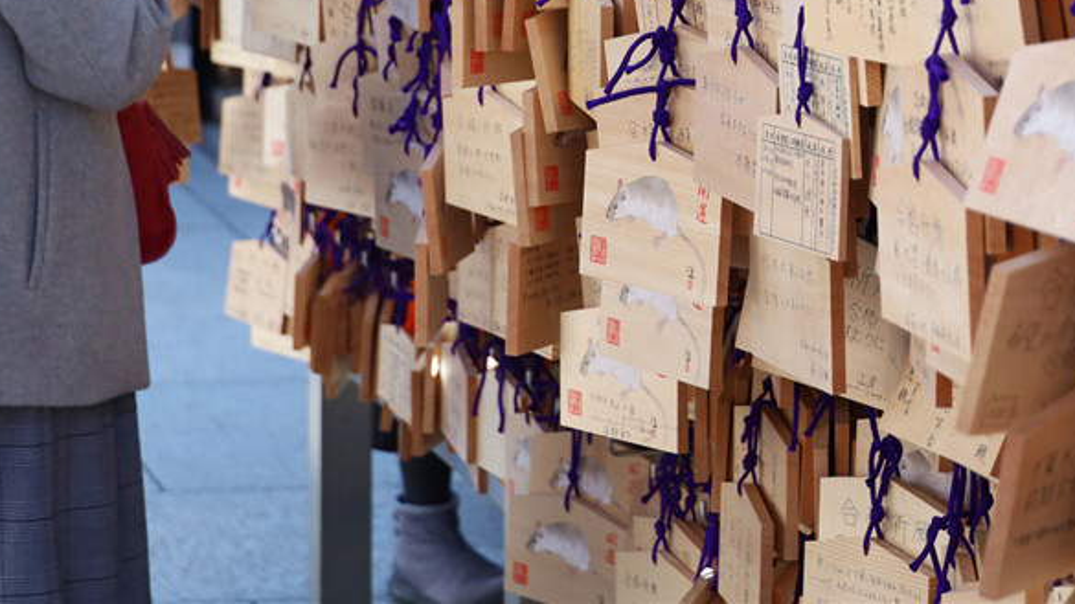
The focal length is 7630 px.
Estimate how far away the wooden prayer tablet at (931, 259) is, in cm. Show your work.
Endpoints: (931, 158), (931, 345)
Actual size ≈ 10.8 cm
Size in the image = 345 − 158 = 187 px
Depth = focal length × actual size ÷ size in the image = 7630 × 10.8 ÷ 187 = 440.7 cm
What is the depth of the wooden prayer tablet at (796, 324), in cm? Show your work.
Endpoints: (752, 235), (842, 393)
Actual size ≈ 11.0 cm
Size in the image = √((842 − 752)² + (393 − 235)²) = 182 px
Depth = focal length × actual size ÷ size in the image = 7630 × 11.0 ÷ 182 = 461.2 cm
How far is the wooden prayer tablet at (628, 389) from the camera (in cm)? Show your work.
Endpoints: (598, 309), (598, 436)
Actual size ≈ 8.0 cm
Size in the image = 436 − 309 = 127 px
Depth = focal length × actual size ÷ size in the image = 7630 × 8.0 ÷ 127 = 480.6 cm
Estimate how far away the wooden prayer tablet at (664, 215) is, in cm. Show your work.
Endpoints: (665, 145), (665, 294)
Actual size ≈ 9.3 cm
Size in the image = 294 − 145 = 149 px
Depth = focal length × actual size ÷ size in the image = 7630 × 9.3 ÷ 149 = 476.2 cm
